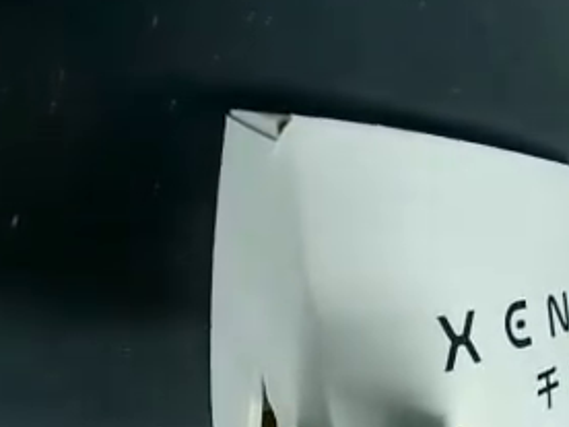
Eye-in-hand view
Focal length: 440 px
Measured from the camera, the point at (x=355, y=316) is 102 millimeters away.
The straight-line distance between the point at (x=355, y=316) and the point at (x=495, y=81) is 135 millimeters.
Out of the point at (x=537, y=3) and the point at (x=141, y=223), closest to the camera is the point at (x=141, y=223).
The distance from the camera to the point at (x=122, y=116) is 126 millimeters.
